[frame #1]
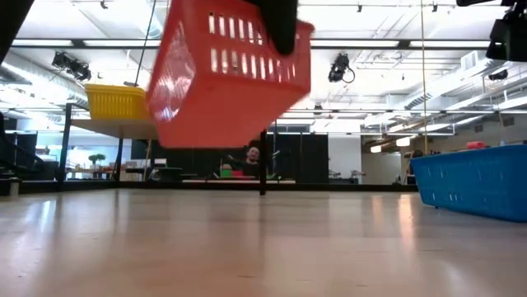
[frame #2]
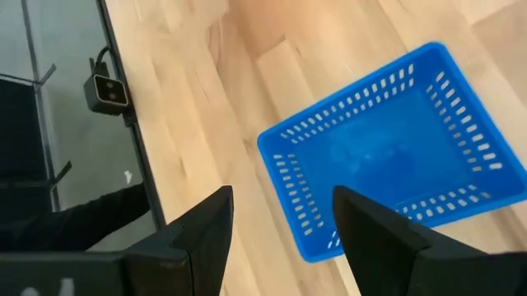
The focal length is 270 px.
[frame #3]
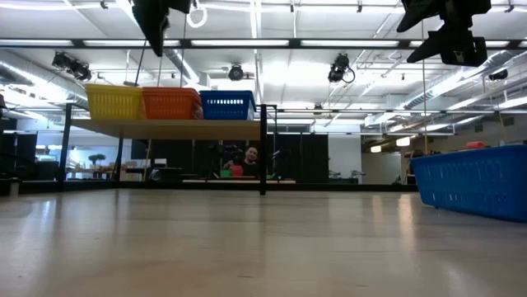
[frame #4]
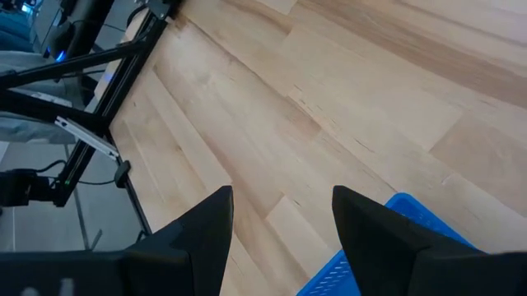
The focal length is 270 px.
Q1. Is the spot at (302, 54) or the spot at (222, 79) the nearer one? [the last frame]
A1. the spot at (302, 54)

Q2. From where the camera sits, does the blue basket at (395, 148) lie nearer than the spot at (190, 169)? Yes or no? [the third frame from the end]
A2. yes

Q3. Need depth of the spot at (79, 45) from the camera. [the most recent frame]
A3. 813 mm

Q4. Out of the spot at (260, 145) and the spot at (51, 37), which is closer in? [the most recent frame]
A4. the spot at (260, 145)

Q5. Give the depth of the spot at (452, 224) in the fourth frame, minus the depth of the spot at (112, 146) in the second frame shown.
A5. -1370 mm

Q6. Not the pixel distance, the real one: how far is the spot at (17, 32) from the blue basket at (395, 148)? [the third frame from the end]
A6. 3162 mm

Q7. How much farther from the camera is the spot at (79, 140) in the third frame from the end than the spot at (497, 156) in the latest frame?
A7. 1539 mm

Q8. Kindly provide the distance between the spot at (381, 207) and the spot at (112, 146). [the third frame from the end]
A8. 1783 mm

